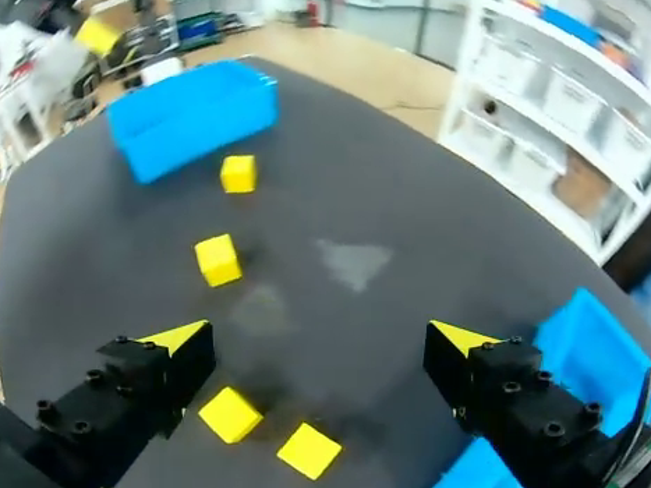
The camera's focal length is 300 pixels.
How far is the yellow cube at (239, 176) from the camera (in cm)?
33.9
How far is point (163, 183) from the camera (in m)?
0.330
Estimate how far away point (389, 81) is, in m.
2.248
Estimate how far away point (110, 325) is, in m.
0.210
